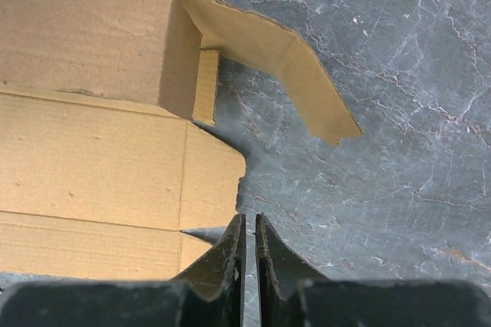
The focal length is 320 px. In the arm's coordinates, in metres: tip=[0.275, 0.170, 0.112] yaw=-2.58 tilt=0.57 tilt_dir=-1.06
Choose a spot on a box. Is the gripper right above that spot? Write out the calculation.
Box: pixel (103, 69)
Where the gripper would land: (245, 166)
Gap right in the picture ~ -0.056 m
Gap up in the picture ~ 0.067 m
Picture right, in the arm's axes = (cos(yaw), sin(yaw)) = (cos(-2.58), sin(-2.58)) = (-0.846, -0.533)
Picture up, in the arm's axes = (-sin(yaw), cos(yaw)) = (0.533, -0.846)
Move = gap right * picture right + gap up * picture up = -0.056 * (-0.846, -0.533) + 0.067 * (0.533, -0.846) = (0.083, -0.027) m
Target = tip + move = (0.275, 0.170) + (0.083, -0.027) = (0.358, 0.143) m
Length of the move = sqrt(0.083**2 + (-0.027)**2) = 0.087 m
Lined up (within 0.02 m)? 0.087 >= 0.02, so no
